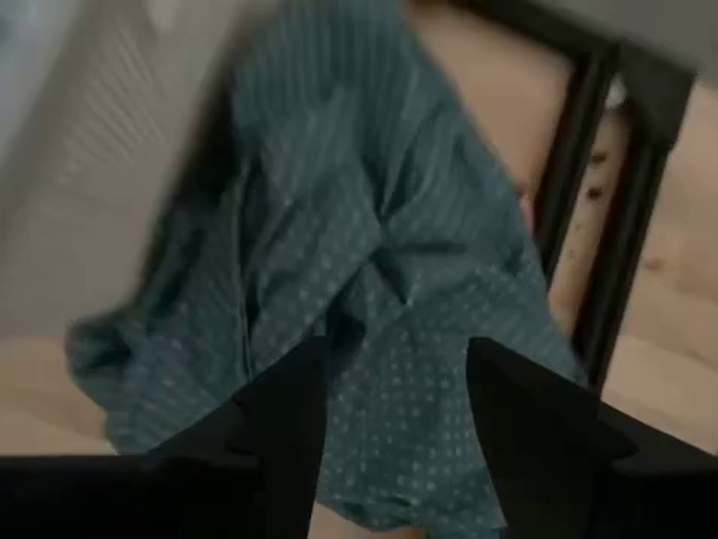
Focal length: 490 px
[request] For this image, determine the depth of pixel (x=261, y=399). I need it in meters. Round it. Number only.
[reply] 0.07
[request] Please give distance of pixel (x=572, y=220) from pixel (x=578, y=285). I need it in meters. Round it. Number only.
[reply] 0.05
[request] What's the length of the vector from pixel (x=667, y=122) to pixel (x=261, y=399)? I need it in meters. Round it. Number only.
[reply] 0.41
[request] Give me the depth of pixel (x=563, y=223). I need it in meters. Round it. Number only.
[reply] 0.35
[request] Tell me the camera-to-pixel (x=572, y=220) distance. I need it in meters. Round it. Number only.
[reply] 0.36
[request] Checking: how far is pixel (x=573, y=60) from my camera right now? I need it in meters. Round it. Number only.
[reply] 0.37
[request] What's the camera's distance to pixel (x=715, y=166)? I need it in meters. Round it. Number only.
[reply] 0.38
